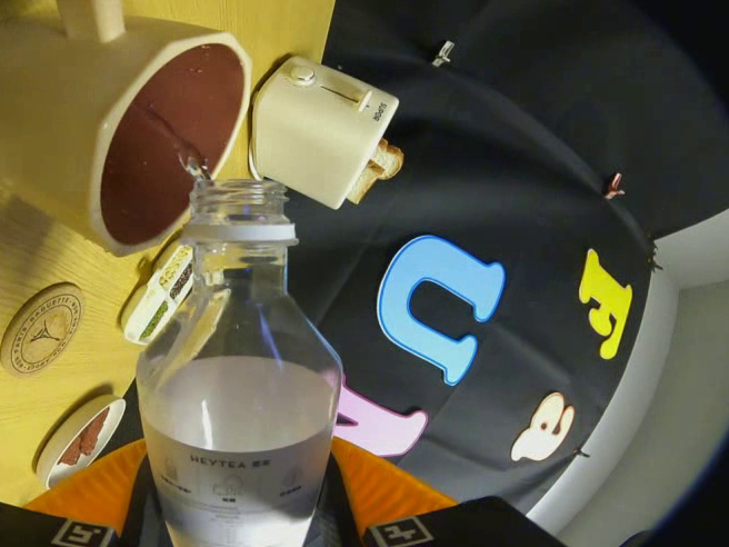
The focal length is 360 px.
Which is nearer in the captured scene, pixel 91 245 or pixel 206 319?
pixel 206 319

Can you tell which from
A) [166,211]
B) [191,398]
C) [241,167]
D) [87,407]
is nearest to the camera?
[191,398]

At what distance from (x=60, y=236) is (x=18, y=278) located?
45 mm

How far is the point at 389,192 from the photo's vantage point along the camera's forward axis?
31.51 inches

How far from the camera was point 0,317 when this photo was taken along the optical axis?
0.132 metres

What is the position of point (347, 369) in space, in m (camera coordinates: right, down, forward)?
(-0.027, 0.217, 0.705)

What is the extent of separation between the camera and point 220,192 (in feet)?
0.291

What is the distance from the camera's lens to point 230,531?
83 mm

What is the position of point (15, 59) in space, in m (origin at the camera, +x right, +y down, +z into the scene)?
(-0.076, -0.065, 0.041)

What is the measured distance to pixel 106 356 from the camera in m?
0.316

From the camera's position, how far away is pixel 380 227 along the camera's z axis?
77.8 cm

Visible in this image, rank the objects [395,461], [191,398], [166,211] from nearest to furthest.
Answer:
[191,398]
[166,211]
[395,461]

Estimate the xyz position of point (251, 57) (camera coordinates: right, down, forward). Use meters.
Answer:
(-0.098, -0.269, 0.315)

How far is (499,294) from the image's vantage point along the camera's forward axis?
2.777 feet

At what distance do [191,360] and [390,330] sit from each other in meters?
0.679

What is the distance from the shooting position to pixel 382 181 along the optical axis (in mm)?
801

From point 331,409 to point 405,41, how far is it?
1088mm

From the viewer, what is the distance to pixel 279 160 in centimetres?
46.3

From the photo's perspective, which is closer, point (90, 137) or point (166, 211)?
point (90, 137)

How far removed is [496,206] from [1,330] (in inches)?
38.11

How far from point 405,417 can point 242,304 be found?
2.407 ft

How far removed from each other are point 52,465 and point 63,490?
1.035ft

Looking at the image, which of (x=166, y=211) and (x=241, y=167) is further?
(x=241, y=167)
